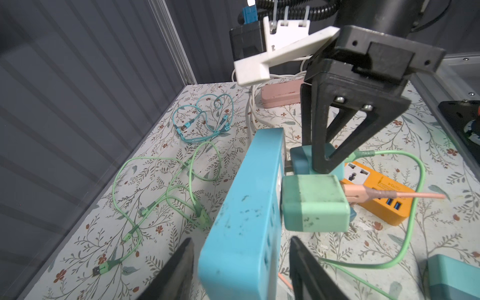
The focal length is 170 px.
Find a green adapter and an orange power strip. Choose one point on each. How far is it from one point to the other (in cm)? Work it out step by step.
Green adapter: at (315, 206), depth ~ 11.1 cm
Orange power strip: at (390, 209), depth ~ 23.4 cm
Offset across the image ~ 16.6 cm
Depth offset = 23.4 - 11.1 = 12.3 cm
Total distance = sqrt(offset across the image**2 + depth offset**2) = sqrt(16.6**2 + 12.3**2) = 20.7 cm
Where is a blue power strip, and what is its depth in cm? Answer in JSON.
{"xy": [240, 250], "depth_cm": 7.3}
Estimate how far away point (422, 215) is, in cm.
24.7
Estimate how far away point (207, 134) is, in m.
0.463
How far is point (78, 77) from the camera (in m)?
0.377
